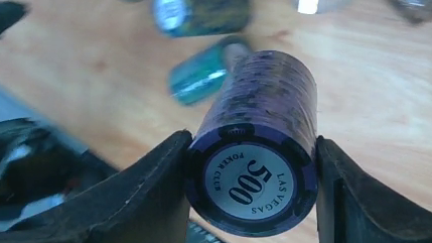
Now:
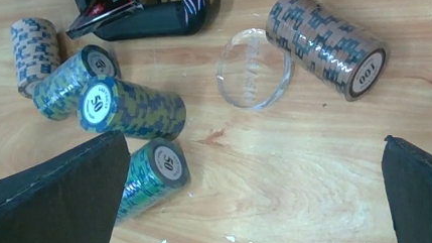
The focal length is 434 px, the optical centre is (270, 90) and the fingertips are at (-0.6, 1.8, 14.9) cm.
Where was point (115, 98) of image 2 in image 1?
[188, 8]
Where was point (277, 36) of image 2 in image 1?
out of view
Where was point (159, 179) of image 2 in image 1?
[230, 75]
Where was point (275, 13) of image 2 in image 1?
out of view
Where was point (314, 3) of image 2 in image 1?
out of view
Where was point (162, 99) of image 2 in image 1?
out of view
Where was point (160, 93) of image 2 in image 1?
out of view
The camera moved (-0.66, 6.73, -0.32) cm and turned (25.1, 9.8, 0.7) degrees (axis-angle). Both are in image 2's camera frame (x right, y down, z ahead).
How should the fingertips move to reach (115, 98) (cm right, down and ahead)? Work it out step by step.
Match in image 1: (188, 8)
Lens distortion: small
With the camera's turn undone = (188, 8) rotated by (-25.1, -9.8, -0.7) degrees = (105, 204)
Disparity in y = 204 - 98 = 106 px
Pixels from centre = 204 - 90 = 114 px
Depth = (focal length × move down - pixels from centre × move ahead) / disparity = (434 × 6.73 - 114 × (-0.32)) / 106 = (2920.82 - (-36.48)) / 106 = 2957.3 / 106 = 27.9 cm
Right of the camera = (x - centre x) × depth / focal length = (115 - 270) × 27.9 / 434 = -10.0 cm
Down from the camera = (y - centre y) × depth / focal length = (98 - 90) × 27.9 / 434 = 0.5 cm
Offset = (right, down, depth) - fingertips = (-10.0, 0.5, 27.9) - (-0.6, 1.8, 14.9) = (-9.4, -1.3, 13.0) cm
Would the fingertips close on that exact spot? no
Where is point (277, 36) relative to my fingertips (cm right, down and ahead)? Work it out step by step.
Match in image 1: out of view, so can't triangulate
Estimated depth ≈ 26.6 cm
Right of the camera = (x - centre x) × depth / focal length = (277 - 270) × 26.6 / 434 = 0.4 cm
Down from the camera = (y - centre y) × depth / focal length = (36 - 90) × 26.6 / 434 = -3.3 cm
Offset = (right, down, depth) - fingertips = (0.4, -3.3, 26.6) - (-0.6, 1.8, 14.9) = (1.0, -5.1, 11.7) cm
Would the fingertips close on that exact spot? no
